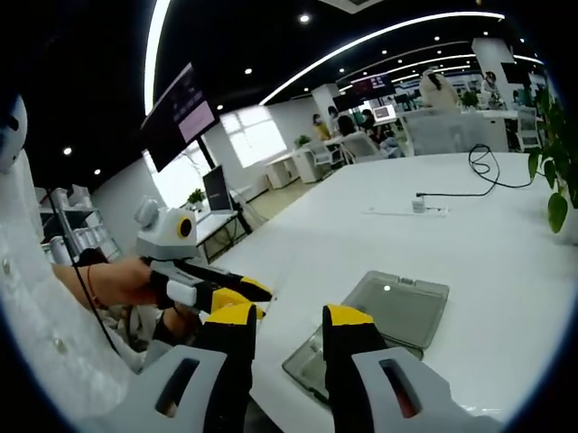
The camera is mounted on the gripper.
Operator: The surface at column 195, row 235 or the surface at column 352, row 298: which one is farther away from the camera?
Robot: The surface at column 352, row 298
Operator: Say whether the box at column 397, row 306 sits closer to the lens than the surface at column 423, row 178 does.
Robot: Yes
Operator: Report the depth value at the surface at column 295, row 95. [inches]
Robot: Around 214.2 inches
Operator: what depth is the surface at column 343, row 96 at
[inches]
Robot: Around 123.4 inches
